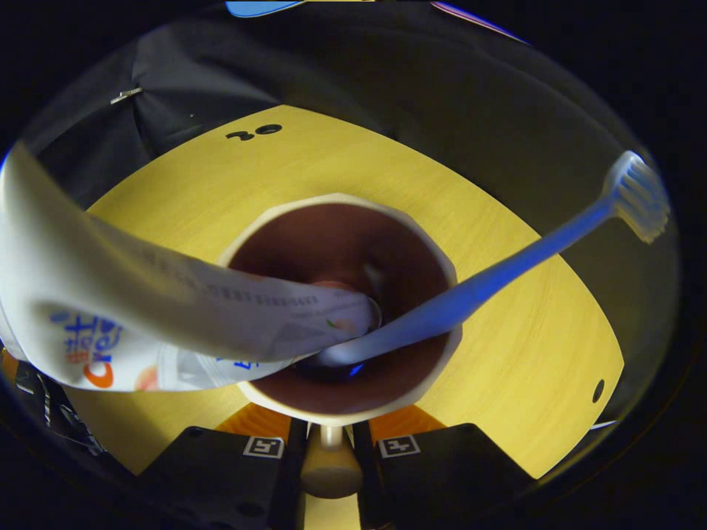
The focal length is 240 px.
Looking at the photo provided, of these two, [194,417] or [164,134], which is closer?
[194,417]

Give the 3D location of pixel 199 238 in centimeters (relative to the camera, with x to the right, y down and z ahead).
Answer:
(-19.9, -4.1, 26.1)

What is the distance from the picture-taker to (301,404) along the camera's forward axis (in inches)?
2.88

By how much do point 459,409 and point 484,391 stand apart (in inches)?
1.50

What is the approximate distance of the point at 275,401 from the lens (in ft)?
0.224

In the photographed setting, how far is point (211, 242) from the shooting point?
0.850 ft

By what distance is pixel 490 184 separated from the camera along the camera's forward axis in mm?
325

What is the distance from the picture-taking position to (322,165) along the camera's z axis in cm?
34.6

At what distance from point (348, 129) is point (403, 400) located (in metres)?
0.504

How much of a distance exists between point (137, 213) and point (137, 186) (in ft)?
0.384

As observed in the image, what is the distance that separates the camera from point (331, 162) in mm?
351

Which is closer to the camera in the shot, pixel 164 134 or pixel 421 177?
pixel 421 177

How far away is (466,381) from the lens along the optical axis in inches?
8.05

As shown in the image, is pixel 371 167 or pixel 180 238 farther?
pixel 371 167

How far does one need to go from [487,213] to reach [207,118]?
0.816 metres

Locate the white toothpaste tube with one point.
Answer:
(97, 309)

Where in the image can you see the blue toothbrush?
[517,257]

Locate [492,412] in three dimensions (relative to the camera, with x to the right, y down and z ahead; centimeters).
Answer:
(16.8, 18.8, 18.5)

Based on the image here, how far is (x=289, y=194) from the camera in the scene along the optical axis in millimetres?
307
